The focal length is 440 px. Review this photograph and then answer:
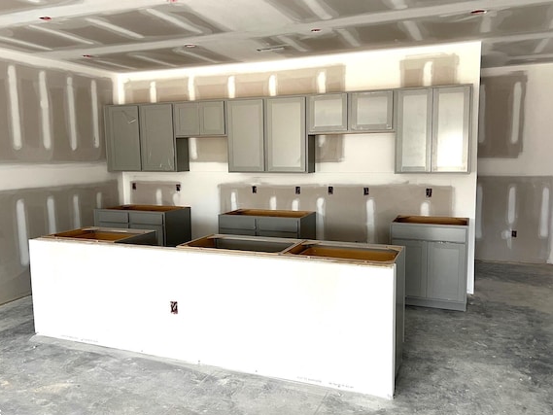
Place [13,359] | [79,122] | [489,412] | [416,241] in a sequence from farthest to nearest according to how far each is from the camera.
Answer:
[79,122]
[416,241]
[13,359]
[489,412]

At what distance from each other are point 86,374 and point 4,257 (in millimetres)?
2190

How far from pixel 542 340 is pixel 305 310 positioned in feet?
6.81

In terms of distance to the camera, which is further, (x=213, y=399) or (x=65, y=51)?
(x=65, y=51)

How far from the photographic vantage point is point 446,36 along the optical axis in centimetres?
416

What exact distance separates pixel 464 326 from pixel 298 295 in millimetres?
1847

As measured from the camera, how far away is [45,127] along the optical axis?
16.1 feet

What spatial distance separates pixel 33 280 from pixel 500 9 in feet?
13.9

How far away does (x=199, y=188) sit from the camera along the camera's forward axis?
5.80 meters

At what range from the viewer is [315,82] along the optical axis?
508 cm

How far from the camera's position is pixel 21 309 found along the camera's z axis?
4343mm

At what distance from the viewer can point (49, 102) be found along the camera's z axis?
4.94 metres

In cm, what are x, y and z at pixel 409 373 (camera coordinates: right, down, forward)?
(89, 112, 299)

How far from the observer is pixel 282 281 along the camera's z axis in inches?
111

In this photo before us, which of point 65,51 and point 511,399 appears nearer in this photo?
point 511,399

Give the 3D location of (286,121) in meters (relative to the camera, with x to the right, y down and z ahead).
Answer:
(0.11, -0.96, 4.92)

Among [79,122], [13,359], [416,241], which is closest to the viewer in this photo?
[13,359]

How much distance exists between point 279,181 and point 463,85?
229cm

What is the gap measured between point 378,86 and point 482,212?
8.23ft

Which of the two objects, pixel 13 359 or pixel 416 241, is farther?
pixel 416 241

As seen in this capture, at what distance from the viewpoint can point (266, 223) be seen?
4.80 metres

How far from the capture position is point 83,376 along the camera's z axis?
2.99 m

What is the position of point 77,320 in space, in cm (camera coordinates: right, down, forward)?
(-156, 89, 349)
